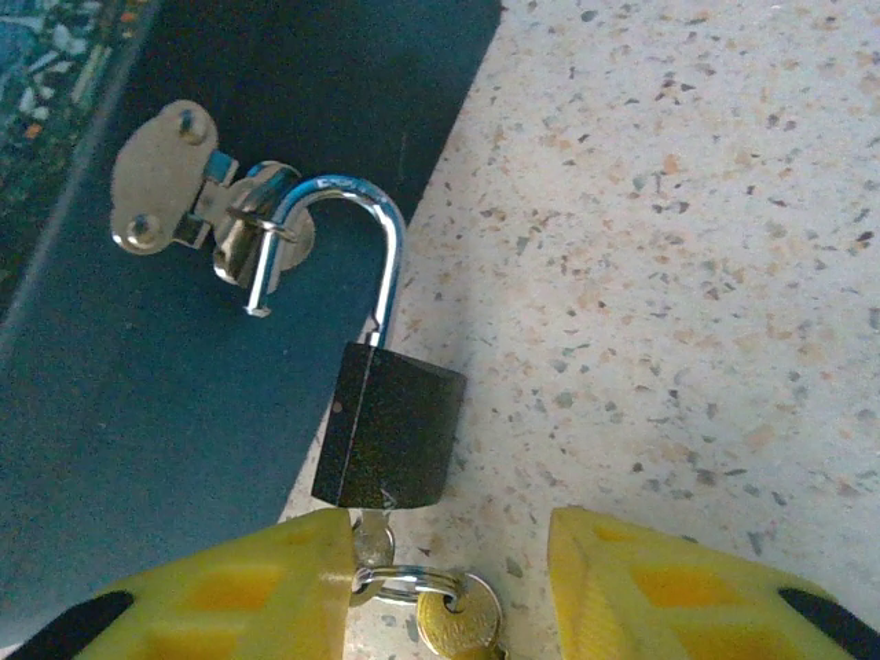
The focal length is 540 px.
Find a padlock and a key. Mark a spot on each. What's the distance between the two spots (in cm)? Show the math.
Padlock: at (387, 453), depth ≈ 9.9 cm
Key: at (459, 629), depth ≈ 10.8 cm
Gap in the image plane ≈ 4.0 cm
Depth gap = 10.8 - 9.9 = 0.9 cm
Distance = √(gap in the image plane² + depth gap²) = √(4.0² + 0.9²) = 4.1 cm
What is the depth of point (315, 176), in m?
0.094
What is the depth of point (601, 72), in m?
0.121
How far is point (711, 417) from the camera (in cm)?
9.8
